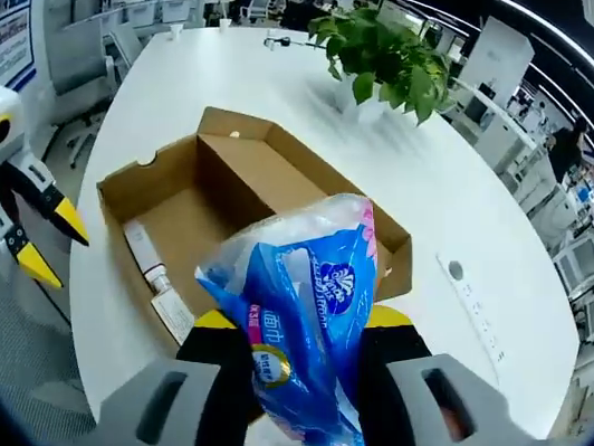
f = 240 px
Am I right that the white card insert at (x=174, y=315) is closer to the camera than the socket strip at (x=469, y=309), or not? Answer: Yes.
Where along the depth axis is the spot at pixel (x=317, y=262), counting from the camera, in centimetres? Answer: 8.1 cm.
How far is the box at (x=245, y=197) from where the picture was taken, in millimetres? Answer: 261 mm.
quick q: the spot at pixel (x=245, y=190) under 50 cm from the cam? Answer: Yes.
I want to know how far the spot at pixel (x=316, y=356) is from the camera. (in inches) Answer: 2.7 in.
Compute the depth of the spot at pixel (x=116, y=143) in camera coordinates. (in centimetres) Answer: 35.3 cm.
